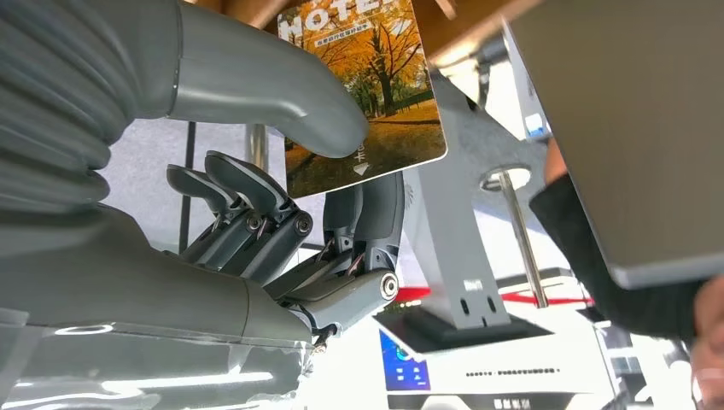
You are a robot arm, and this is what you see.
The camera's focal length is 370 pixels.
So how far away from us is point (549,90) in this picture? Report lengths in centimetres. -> Roughly 20.8 centimetres
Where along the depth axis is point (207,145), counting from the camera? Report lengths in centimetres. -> Roughly 188.7 centimetres
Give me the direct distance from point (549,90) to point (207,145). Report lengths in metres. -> Roughly 1.921 metres
